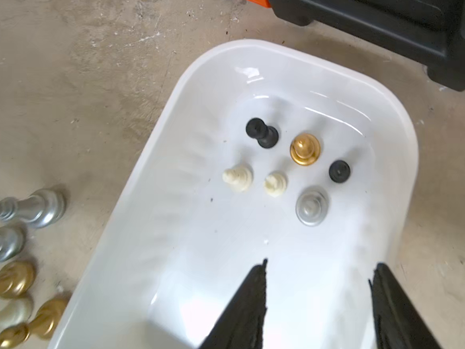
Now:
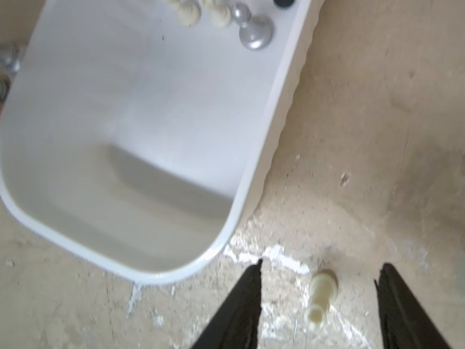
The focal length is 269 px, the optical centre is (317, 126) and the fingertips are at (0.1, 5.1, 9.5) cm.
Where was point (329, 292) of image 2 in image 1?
out of view
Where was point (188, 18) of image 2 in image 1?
[242, 186]
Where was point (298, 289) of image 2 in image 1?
out of view
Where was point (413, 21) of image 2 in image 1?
[461, 205]
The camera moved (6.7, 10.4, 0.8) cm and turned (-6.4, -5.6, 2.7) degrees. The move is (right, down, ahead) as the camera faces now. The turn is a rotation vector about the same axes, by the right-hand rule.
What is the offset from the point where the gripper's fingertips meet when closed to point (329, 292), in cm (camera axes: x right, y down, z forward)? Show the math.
Same point in image 1: out of view, so can't triangulate
Depth ≈ 17.7 cm
Right of the camera ≈ 0.8 cm
Down from the camera ≈ 10.2 cm
Offset = (right, down, depth) − fingertips = (0.8, 10.2, 17.7) − (0.1, 5.1, 9.5) = (0.7, 5.1, 8.2) cm
Between the fingers? no
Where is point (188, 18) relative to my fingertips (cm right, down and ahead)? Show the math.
Same point in image 1: (242, 186)
Lens distortion: small, but non-square pixels can throw off triangulation
Depth ≈ 22.0 cm
Right of the camera ≈ -10.6 cm
Down from the camera ≈ -8.2 cm
Offset = (right, down, depth) − fingertips = (-10.6, -8.2, 22.0) − (0.1, 5.1, 9.5) = (-10.7, -13.3, 12.5) cm
Between the fingers? no
